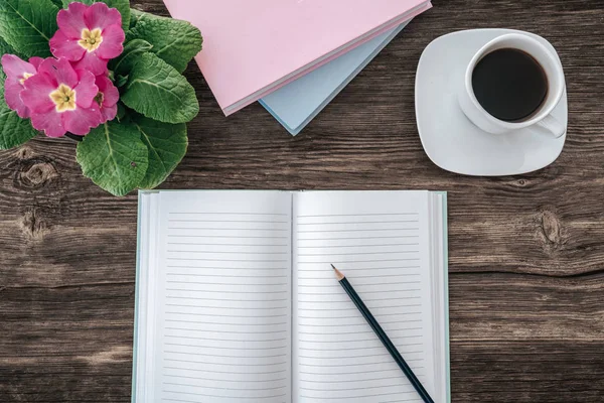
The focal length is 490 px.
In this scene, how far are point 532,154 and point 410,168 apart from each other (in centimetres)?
16

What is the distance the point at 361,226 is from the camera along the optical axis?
0.64m

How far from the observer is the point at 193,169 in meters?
0.67

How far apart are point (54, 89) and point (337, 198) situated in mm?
347

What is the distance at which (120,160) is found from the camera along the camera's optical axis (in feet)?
1.71

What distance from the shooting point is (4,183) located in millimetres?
668

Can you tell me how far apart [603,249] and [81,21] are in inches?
27.9

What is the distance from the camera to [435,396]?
0.65 metres

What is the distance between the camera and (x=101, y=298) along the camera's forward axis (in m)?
0.66

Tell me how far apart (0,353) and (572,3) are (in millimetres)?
917

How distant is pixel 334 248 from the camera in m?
0.64

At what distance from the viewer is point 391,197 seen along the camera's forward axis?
0.65 m

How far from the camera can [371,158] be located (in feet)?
2.21

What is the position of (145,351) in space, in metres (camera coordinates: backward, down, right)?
(-0.65, 0.20, -0.21)

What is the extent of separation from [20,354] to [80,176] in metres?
0.25

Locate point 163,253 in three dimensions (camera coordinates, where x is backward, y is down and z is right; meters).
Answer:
(-0.65, 0.07, -0.18)

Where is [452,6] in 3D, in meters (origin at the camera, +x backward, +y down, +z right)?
(-0.67, -0.27, 0.21)

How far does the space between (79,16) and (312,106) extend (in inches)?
11.5
